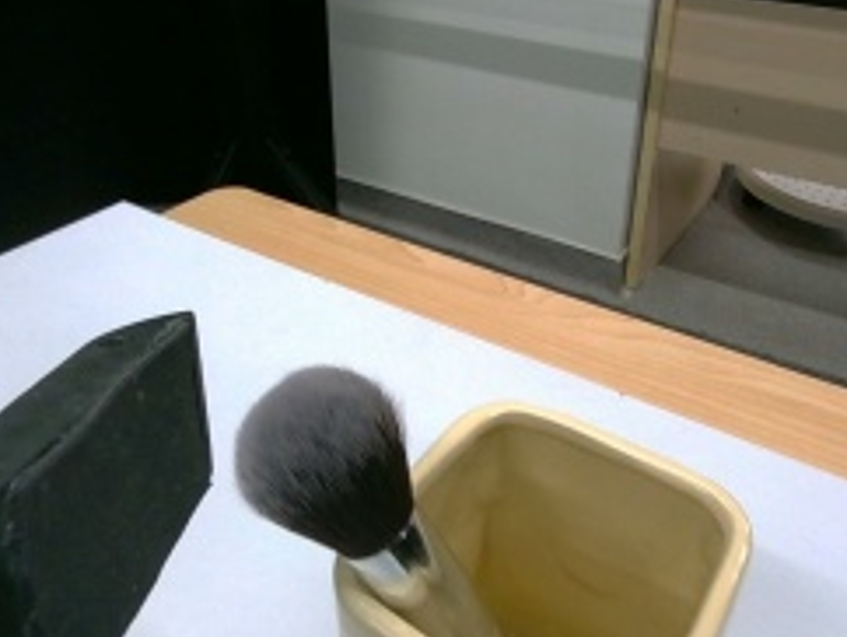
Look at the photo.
How wide is the fluffy dark brush at (320, 446) where the fingers would close on it?
Options: 3.6 cm | 5.8 cm | 1.4 cm | 2.3 cm
Answer:
3.6 cm
What distance separates the fluffy dark brush at (320, 446) from the camera?
Options: 14.5 cm | 8.4 cm | 4.8 cm
Answer:
14.5 cm
